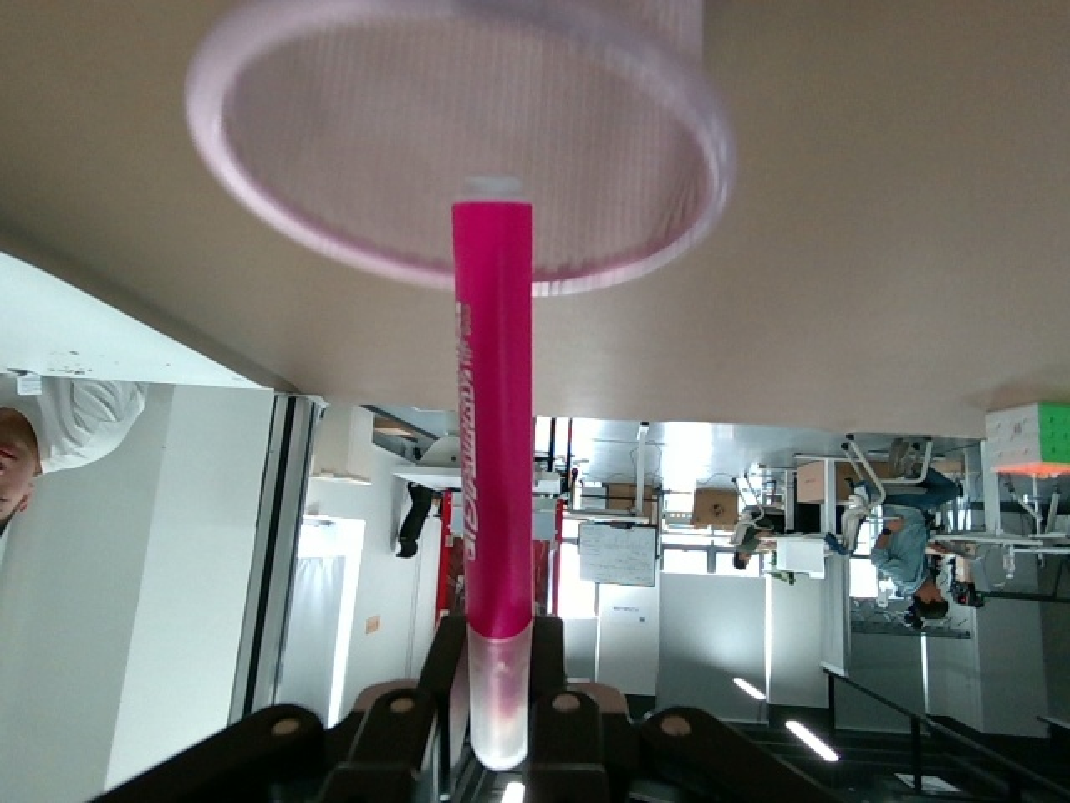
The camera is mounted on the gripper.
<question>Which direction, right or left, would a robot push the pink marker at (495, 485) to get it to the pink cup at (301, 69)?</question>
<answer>Left.</answer>
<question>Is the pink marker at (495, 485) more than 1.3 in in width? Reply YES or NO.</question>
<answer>NO.</answer>
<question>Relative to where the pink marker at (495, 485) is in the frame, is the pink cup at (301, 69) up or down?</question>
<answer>Up.</answer>
